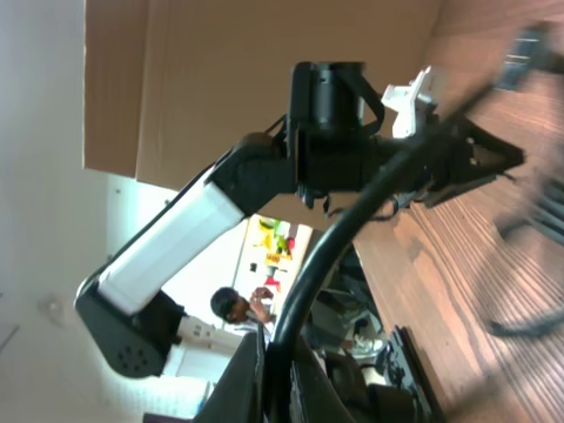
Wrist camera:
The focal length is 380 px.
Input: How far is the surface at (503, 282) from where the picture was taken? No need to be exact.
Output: About 44 centimeters
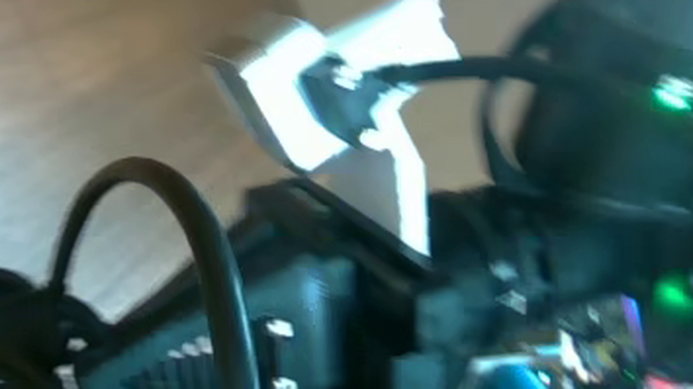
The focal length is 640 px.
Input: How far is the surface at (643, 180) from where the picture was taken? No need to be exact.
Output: About 20 centimeters
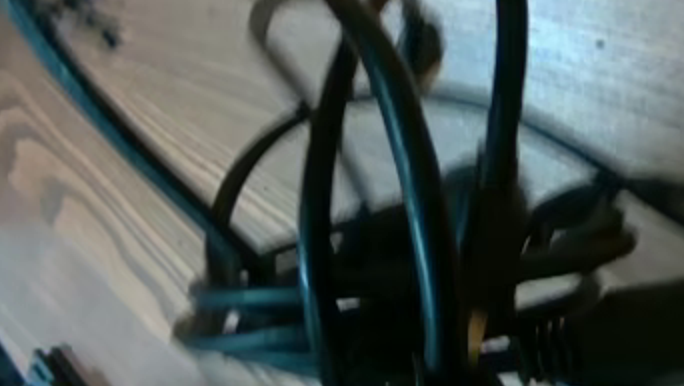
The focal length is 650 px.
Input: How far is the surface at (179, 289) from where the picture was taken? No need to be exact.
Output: About 48 centimeters
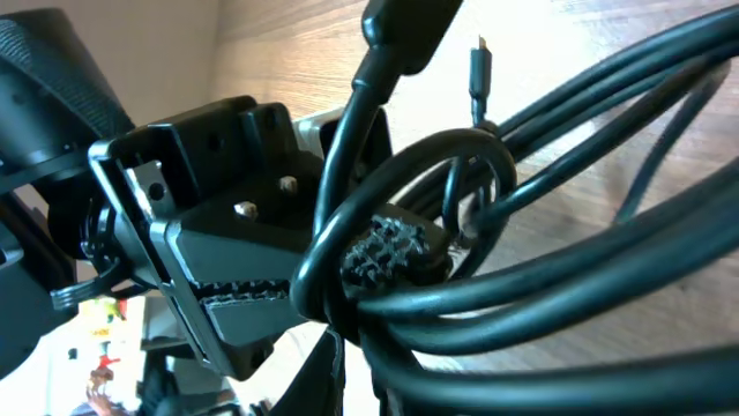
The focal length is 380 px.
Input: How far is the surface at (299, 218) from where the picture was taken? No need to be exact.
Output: About 13 centimeters
